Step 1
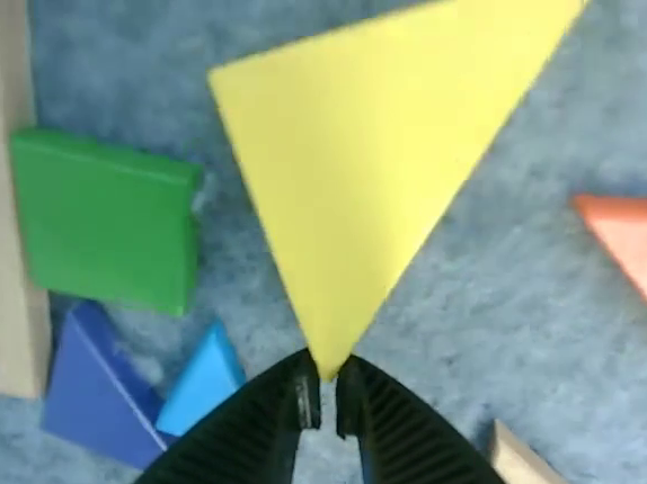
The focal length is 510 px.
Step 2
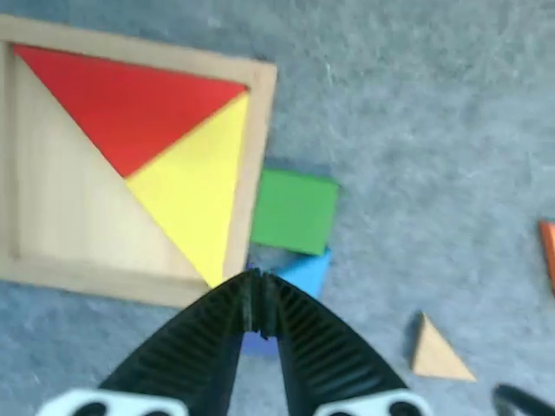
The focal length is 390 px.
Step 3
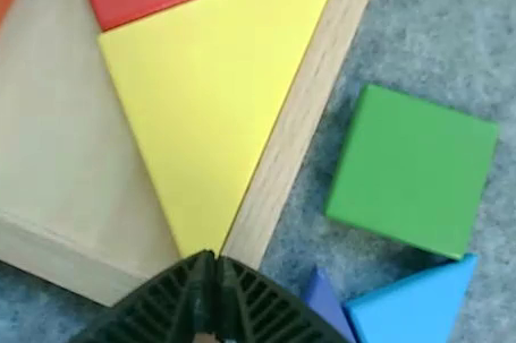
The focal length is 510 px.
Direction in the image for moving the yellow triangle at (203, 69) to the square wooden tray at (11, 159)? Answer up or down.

Down.

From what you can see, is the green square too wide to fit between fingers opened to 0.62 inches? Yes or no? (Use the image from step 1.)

Yes.

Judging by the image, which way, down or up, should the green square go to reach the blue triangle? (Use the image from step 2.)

Down.

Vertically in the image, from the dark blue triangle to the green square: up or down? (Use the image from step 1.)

Up.

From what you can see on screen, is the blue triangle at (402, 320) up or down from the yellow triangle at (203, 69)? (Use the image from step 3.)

Down.

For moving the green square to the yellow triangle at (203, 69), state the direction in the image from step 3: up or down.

Up.

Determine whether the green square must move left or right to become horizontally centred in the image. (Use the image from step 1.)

Right.

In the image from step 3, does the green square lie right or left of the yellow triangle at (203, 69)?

Right.

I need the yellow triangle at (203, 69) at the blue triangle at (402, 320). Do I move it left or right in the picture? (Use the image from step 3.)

Right.

